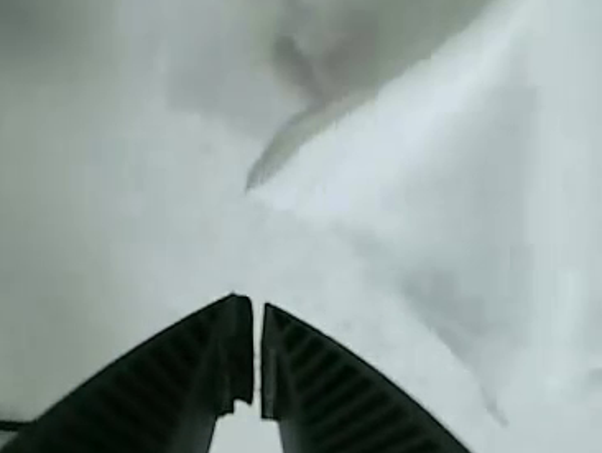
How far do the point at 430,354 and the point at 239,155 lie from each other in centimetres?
7.8

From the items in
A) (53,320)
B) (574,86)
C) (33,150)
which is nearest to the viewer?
(574,86)

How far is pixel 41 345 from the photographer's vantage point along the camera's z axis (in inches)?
8.72

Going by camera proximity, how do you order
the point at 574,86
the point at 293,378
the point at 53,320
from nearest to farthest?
1. the point at 293,378
2. the point at 574,86
3. the point at 53,320

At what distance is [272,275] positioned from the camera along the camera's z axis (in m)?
0.20

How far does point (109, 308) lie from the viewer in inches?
8.29

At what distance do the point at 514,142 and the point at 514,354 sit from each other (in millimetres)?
64

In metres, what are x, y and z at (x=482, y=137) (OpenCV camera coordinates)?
(0.041, -0.020, 0.169)

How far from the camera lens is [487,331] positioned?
0.655 ft

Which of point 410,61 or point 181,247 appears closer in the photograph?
point 410,61

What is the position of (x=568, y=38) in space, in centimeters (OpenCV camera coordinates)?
(5.6, -3.9, 15.6)

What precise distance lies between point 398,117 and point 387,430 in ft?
0.28

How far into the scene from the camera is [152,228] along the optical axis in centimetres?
19.3

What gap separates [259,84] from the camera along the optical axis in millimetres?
169

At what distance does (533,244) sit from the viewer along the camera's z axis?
18.3 cm

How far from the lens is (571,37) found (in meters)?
0.15

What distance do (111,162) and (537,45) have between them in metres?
0.10

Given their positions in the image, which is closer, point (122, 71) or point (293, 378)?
point (293, 378)

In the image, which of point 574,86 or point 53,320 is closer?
point 574,86

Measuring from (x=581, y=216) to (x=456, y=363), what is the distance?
0.180 ft

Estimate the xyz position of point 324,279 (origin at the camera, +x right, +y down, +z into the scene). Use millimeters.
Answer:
(6, 14, 196)

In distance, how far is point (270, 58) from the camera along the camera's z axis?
0.17 meters
